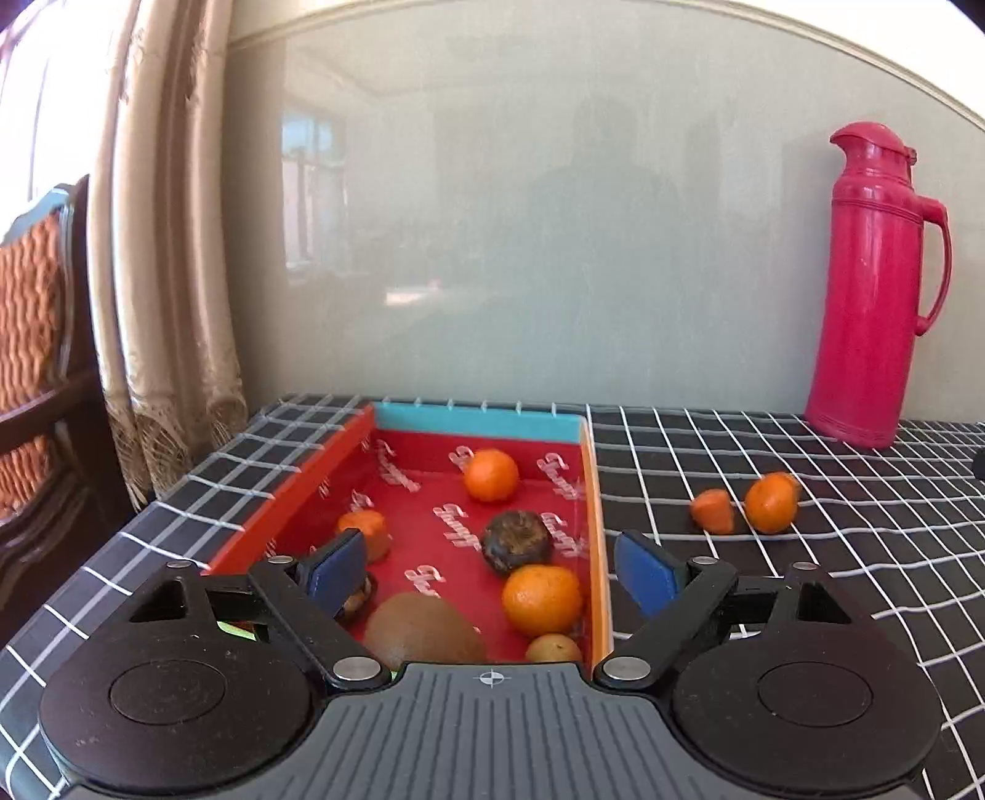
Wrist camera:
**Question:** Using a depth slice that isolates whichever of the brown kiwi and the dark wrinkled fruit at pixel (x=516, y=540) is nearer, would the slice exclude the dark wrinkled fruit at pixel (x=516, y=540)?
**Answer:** Yes.

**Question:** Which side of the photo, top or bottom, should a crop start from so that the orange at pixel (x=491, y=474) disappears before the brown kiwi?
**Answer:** Top.

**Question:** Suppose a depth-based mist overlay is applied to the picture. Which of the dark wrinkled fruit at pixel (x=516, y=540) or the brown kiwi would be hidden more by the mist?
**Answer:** The dark wrinkled fruit.

